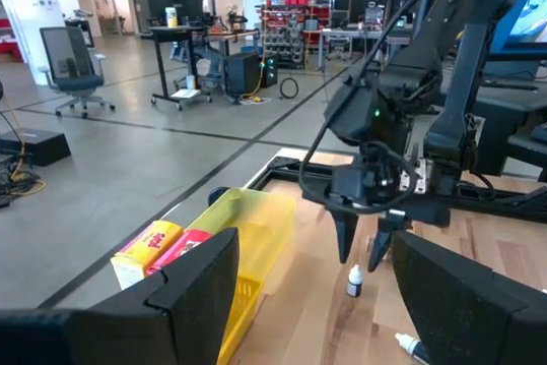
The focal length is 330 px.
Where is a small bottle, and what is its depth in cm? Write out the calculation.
Location: (354, 288)
Endpoints: (354, 265), (354, 296)
Size in pixels = 296 − 265 = 31 px
True size ≈ 4.2 cm
Distance = focal length × true size / size in pixels = 330 × 4.2 / 31 = 44.7 cm
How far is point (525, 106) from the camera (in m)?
0.78
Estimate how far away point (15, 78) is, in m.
5.32
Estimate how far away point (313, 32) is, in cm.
534.4
